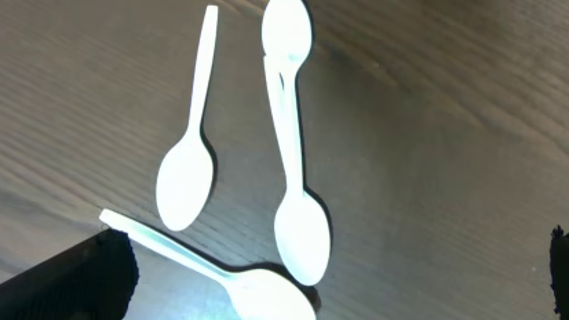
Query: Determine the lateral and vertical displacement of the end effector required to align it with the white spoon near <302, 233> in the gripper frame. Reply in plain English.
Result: It's 2.5 cm left and 15.6 cm down.
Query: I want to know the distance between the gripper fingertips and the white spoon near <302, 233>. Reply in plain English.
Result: Approximately 23.5 cm.
